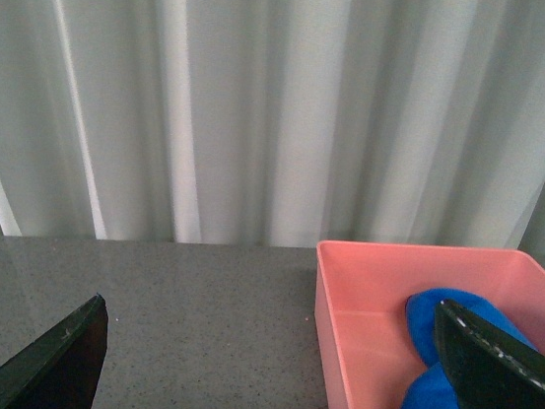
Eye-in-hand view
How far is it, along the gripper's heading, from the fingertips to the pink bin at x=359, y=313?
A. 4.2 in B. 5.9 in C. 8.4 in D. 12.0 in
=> D
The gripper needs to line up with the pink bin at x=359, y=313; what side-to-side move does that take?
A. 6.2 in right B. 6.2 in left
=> A
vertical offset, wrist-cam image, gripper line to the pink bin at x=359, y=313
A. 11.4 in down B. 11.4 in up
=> A
